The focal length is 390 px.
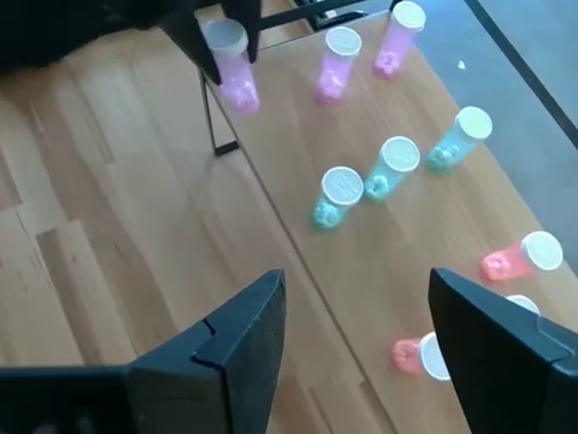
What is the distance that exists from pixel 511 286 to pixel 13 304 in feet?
1.495

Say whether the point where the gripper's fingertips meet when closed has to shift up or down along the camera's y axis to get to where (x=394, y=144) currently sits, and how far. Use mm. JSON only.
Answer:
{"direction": "up", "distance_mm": 67}

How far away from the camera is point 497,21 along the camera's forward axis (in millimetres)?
1752

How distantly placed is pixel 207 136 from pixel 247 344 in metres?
0.438

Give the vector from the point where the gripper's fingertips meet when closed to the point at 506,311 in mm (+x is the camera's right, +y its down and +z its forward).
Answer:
(22, 0, -35)

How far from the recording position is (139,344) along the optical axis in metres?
0.399

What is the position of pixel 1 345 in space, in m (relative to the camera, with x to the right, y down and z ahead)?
(-0.267, 0.120, 0.389)

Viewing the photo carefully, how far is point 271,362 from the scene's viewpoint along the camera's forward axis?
3.42 inches

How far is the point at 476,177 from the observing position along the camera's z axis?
1.064 feet

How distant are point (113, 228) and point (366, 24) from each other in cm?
33.4

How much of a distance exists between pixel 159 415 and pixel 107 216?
1.430 feet

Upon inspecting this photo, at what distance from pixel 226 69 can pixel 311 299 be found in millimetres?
265

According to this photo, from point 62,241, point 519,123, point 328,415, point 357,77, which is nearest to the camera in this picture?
point 357,77

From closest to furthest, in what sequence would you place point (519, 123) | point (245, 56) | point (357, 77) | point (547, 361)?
point (547, 361), point (245, 56), point (357, 77), point (519, 123)

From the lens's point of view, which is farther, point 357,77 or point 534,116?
point 534,116

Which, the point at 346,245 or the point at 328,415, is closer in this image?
the point at 346,245

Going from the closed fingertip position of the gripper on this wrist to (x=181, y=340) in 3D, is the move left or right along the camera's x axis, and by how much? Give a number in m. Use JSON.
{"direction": "left", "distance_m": 0.039}

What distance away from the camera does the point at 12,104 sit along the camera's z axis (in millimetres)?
471

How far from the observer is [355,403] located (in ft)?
1.305

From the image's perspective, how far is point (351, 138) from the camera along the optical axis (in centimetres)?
32.8

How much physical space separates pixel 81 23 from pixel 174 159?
211mm

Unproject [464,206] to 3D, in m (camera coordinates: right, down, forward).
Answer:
(0.147, -0.009, 0.314)

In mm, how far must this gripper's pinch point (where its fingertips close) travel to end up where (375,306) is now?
185

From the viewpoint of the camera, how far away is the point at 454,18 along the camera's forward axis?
1.728 m

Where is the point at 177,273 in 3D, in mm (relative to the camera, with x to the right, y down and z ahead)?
(-116, 59, 425)

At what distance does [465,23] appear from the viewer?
67.99 inches

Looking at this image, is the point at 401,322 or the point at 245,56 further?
the point at 401,322
